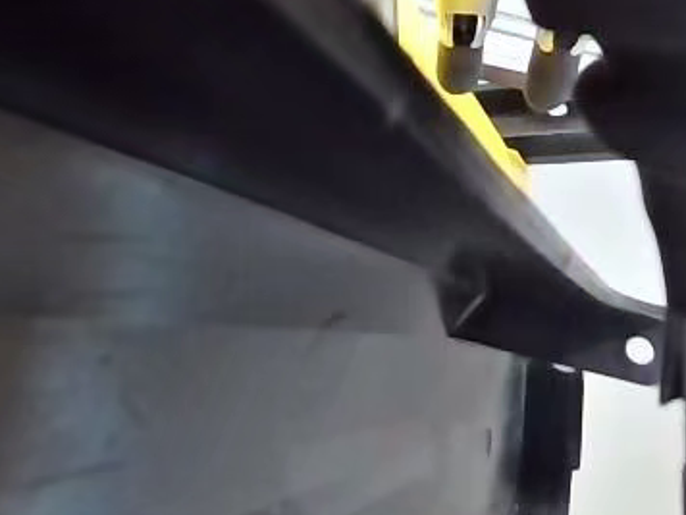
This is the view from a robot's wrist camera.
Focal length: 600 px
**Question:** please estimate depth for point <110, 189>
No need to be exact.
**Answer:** about 3 inches

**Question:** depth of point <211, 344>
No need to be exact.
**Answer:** about 4 inches

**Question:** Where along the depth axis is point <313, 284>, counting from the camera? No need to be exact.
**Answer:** about 4 inches

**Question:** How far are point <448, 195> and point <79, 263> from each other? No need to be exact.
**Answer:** about 2 inches

